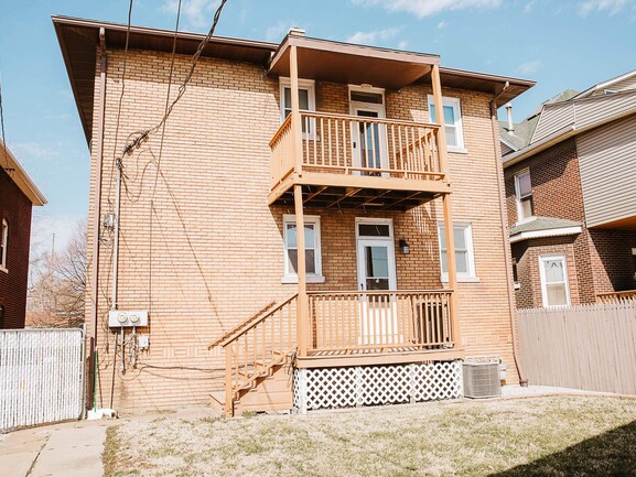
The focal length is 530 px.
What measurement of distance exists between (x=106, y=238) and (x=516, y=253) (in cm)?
1265

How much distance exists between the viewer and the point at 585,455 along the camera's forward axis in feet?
20.7

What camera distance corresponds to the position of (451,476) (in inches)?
222

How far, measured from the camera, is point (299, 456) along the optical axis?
21.3ft

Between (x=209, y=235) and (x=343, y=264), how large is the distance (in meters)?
2.98

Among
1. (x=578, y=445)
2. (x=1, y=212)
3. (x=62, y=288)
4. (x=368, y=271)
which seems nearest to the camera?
(x=578, y=445)

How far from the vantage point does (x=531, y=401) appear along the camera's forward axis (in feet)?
33.3

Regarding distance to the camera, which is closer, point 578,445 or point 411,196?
point 578,445

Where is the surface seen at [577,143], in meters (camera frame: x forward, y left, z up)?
(16.97, -8.27, 3.02)

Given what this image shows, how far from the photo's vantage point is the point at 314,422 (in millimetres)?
8524

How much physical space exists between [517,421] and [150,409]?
6.52 meters

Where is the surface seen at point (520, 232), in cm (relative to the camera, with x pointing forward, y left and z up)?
(1680, -640, 17)

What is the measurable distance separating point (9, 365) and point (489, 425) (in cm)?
790

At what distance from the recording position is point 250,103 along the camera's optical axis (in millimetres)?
11972

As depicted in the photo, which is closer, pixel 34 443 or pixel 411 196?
pixel 34 443

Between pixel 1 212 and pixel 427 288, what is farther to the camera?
pixel 1 212

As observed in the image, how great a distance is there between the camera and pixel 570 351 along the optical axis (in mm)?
12356

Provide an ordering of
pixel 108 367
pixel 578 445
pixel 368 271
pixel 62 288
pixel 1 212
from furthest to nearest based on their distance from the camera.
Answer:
1. pixel 62 288
2. pixel 1 212
3. pixel 368 271
4. pixel 108 367
5. pixel 578 445

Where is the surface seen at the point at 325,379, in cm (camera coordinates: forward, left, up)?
(998, -14, -264)

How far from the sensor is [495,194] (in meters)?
13.8

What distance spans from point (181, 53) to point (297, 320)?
20.9 feet

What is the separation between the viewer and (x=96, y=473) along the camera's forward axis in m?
5.85

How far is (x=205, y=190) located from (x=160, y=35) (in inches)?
127
